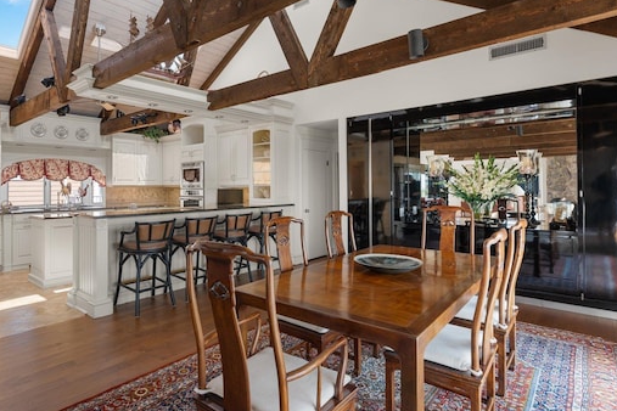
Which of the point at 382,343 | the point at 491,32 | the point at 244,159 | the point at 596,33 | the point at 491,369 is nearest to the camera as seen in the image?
the point at 382,343

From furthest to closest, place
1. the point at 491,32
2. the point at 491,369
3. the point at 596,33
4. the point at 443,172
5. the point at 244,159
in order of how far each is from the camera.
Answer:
the point at 244,159, the point at 443,172, the point at 596,33, the point at 491,32, the point at 491,369

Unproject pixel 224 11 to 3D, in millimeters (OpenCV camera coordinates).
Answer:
(-567, -1310, 2298)

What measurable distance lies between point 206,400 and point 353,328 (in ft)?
2.17

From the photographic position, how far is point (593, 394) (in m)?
2.44

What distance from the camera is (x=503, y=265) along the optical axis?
1.85 meters

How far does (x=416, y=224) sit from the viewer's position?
4.95 meters

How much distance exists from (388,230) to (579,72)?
9.02 ft

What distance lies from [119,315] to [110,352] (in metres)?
0.89

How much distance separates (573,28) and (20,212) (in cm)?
813

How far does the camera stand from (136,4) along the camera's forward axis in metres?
5.10

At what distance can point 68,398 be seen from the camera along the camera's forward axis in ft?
7.20

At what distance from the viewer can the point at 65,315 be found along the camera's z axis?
3.60 m

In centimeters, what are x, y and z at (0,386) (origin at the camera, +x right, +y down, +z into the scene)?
(-204, 119, 229)

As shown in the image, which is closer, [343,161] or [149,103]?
[149,103]

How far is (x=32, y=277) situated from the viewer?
191 inches

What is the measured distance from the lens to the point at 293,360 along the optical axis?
66.2 inches

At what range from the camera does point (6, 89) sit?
550 centimetres

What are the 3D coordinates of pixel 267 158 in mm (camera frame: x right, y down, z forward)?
(-710, -801, 5964)

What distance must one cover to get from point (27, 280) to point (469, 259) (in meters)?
5.74

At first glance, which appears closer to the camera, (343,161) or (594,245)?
(594,245)

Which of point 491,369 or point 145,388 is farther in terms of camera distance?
point 145,388

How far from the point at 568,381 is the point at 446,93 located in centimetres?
328
